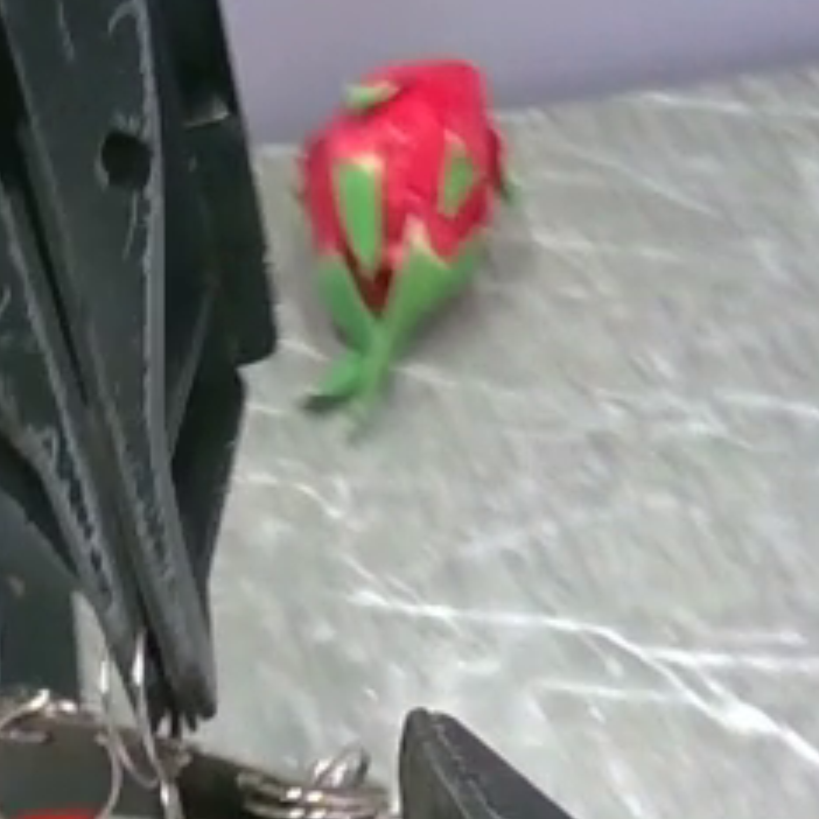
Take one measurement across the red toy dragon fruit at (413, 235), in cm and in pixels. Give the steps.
Real size ≈ 7.9 cm
Opposite edges: (312, 240), (483, 232)
Apparent size = √((483 − 312)² + (240 − 232)²) = 171 px
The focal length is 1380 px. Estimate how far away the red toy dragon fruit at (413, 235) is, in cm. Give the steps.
Distance from the camera = focal length × real size / apparent size = 1380 × 7.9 / 171 = 63.8 cm
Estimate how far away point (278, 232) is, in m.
0.728
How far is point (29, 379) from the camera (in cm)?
20.0
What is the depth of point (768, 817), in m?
0.516
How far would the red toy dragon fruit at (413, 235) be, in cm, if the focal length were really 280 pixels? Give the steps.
Distance from the camera = focal length × real size / apparent size = 280 × 7.9 / 171 = 12.9 cm
